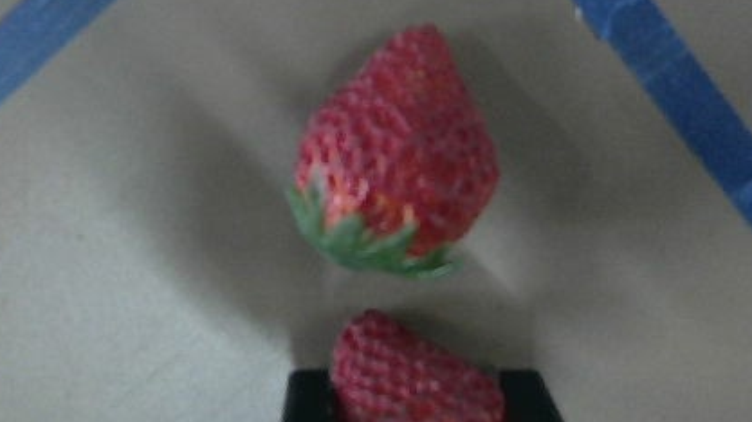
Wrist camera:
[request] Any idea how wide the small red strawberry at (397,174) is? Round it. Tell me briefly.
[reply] Measured across, the small red strawberry at (397,174) comes to 3 cm.
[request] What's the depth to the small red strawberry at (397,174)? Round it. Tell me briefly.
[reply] The depth of the small red strawberry at (397,174) is 12 cm.
